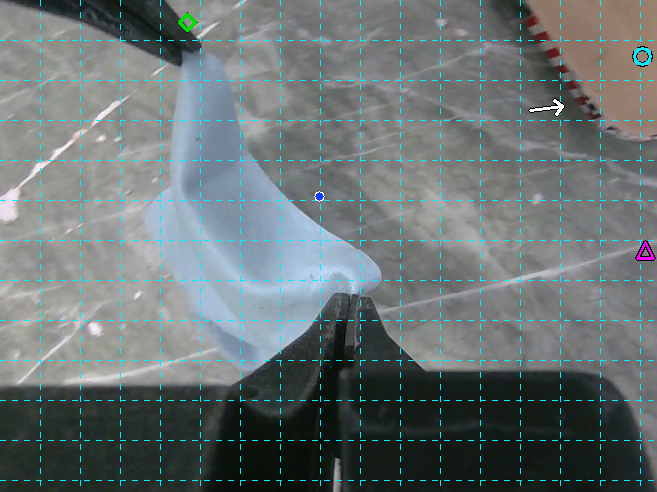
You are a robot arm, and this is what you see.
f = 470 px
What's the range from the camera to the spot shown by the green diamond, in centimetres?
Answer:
24.1
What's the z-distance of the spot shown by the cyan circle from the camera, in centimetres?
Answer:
19.6
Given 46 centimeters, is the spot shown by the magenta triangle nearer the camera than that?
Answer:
Yes
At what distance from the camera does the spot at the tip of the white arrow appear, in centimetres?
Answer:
20.6
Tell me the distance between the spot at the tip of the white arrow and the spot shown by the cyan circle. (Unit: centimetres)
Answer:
3.9
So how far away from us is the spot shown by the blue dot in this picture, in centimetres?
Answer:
22.8
